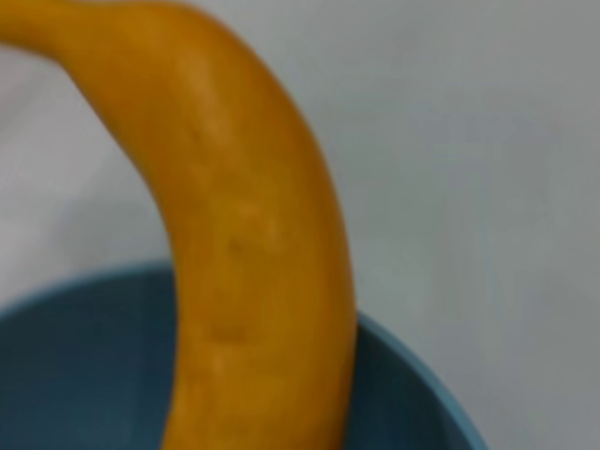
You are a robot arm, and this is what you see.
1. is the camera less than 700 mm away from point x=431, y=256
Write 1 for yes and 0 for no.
1
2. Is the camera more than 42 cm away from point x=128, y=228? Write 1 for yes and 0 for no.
0
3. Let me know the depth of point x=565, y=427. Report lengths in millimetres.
243 mm
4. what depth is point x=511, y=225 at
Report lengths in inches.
11.4 in
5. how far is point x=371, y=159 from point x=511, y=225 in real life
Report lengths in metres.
0.058 m
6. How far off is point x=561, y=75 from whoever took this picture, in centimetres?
33.1 cm
